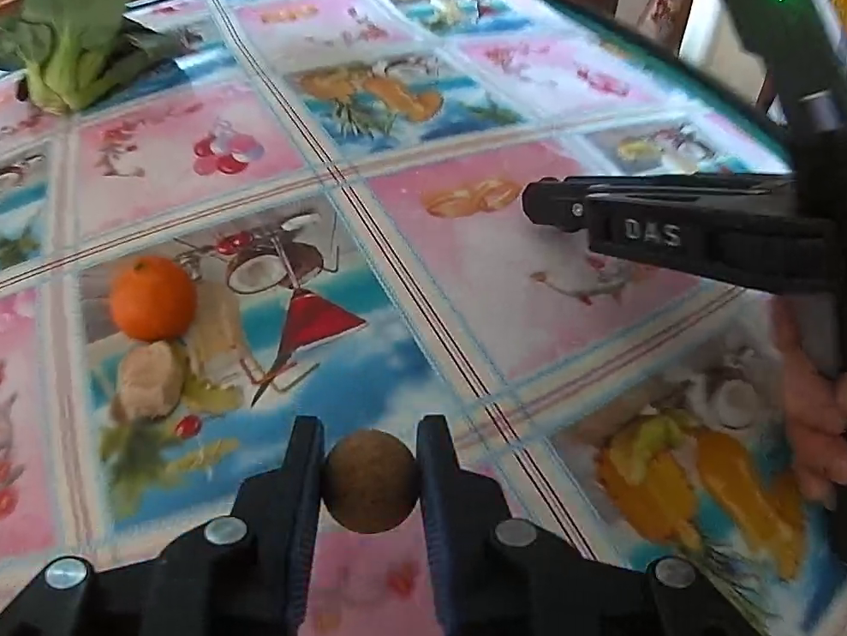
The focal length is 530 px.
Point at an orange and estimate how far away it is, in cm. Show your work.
Position in the image: (150, 291)
Edges: (152, 255), (152, 341)
Size in the image = 341 − 255 = 86 px
True size ≈ 3.1 cm
Distance = focal length × true size / size in the image = 530 × 3.1 / 86 = 19.1 cm
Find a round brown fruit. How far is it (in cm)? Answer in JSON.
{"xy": [369, 489], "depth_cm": 10.2}
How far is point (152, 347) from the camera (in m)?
0.175
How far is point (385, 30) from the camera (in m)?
0.406
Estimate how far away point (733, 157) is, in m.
0.299
